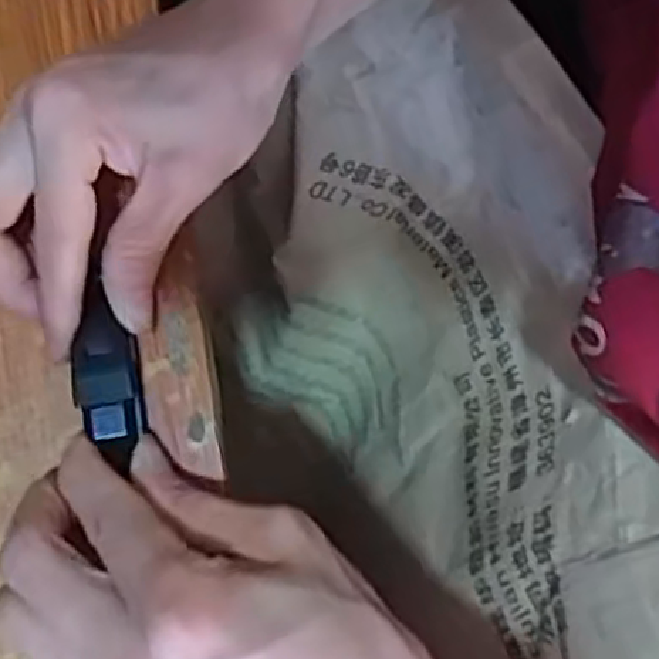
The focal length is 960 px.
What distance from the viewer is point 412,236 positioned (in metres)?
0.501

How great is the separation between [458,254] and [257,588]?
0.887ft

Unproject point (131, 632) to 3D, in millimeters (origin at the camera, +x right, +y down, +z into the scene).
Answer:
(-49, 73, 245)

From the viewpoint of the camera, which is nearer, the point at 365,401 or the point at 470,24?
the point at 470,24

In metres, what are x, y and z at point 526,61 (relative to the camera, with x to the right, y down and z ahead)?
(0.081, -0.111, 0.394)

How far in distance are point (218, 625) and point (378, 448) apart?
0.307 m

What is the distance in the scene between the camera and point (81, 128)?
25.9 centimetres

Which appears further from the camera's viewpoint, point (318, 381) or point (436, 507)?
point (318, 381)

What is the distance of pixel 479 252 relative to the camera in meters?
0.475

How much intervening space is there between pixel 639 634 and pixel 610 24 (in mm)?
245

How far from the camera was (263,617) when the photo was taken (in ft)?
0.809

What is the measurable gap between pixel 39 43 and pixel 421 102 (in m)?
0.191

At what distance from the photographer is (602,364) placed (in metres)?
0.331

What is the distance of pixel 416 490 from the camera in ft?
1.650

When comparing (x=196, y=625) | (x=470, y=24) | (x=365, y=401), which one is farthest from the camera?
(x=365, y=401)

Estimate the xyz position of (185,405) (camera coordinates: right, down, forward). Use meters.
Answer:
(-0.047, 0.024, 0.312)

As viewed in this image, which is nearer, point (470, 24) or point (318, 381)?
point (470, 24)

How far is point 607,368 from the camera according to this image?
329 millimetres

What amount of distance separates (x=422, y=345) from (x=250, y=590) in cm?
28.4

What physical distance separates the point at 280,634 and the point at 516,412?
23.0cm

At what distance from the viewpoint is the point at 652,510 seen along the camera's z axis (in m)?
0.365

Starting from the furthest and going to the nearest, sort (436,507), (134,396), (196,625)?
(436,507)
(134,396)
(196,625)

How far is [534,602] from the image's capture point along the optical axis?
0.405 metres
